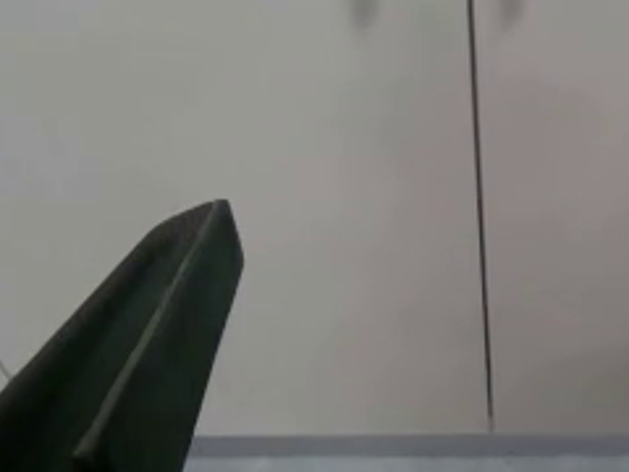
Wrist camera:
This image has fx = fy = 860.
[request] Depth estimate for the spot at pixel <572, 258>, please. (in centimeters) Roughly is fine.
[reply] 57 centimeters
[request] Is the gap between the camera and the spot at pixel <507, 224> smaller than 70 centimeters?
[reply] yes
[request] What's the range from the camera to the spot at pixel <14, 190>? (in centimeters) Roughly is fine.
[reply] 60 centimeters
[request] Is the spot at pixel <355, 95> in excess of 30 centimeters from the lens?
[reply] yes
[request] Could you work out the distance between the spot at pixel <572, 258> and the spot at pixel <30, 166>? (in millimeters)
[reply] 357 millimeters
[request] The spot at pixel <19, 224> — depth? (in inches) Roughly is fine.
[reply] 25 inches
